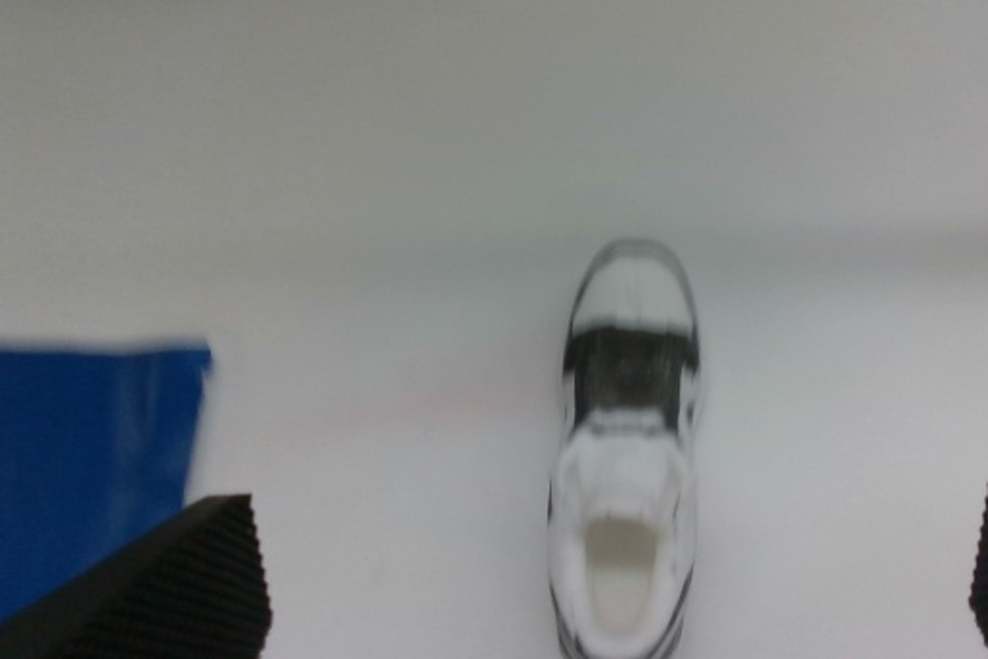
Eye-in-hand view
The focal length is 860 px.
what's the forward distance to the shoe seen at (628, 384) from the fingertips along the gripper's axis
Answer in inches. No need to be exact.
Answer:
6
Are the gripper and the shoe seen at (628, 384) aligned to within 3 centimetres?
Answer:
No
